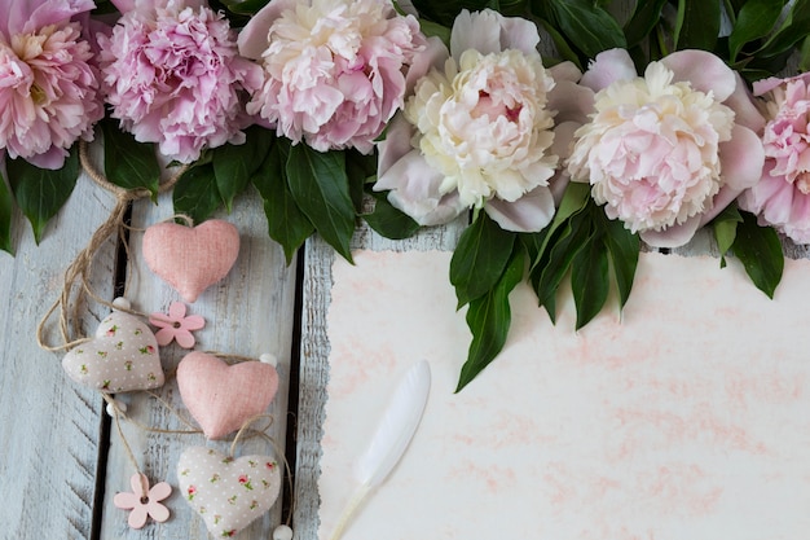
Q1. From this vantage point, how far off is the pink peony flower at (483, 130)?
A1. Approximately 77.5 cm.

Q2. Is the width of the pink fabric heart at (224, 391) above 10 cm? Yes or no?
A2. No

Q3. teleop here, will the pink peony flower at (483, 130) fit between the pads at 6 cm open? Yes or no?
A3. No

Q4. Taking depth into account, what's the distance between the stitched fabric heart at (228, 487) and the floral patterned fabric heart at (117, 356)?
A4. approx 9.6 cm

